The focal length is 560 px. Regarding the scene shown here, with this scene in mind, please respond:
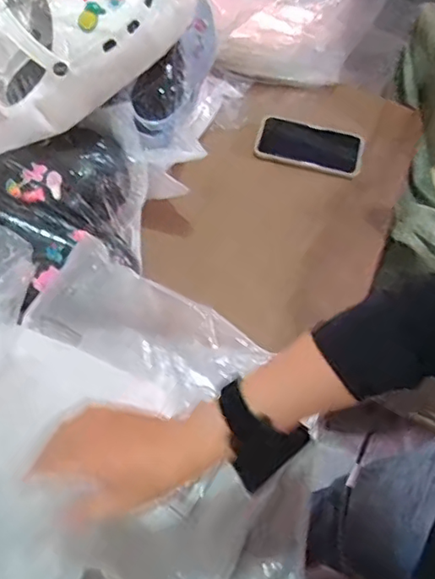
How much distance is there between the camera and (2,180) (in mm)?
666

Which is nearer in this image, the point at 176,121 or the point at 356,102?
the point at 176,121

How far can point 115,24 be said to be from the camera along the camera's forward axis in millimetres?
595

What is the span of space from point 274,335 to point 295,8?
0.578m

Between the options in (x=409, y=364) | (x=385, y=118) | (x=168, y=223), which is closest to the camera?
(x=409, y=364)

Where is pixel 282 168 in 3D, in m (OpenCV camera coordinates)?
(0.099, -0.184, 0.823)

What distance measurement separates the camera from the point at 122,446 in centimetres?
44.6

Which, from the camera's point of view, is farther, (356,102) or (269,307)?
(356,102)

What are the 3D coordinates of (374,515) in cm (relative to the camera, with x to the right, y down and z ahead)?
(20.4, 28.9, 74.5)

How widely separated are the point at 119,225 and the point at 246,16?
362mm

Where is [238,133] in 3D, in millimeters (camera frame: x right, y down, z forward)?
(33, -242, 842)

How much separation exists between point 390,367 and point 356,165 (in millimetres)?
486

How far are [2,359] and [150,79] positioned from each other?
36.4 centimetres

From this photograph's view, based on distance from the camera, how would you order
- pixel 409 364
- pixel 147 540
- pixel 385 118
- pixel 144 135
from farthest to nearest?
1. pixel 385 118
2. pixel 144 135
3. pixel 147 540
4. pixel 409 364

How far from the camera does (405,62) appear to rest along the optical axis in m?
0.911

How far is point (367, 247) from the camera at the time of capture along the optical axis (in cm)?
79.1

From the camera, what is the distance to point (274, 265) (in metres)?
0.758

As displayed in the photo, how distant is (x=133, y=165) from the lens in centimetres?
69.3

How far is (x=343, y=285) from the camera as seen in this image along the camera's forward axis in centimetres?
74.6

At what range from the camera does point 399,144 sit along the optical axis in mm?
871

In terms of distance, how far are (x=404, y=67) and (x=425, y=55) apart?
0.044 m

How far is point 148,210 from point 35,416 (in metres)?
0.323

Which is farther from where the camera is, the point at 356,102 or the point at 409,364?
the point at 356,102
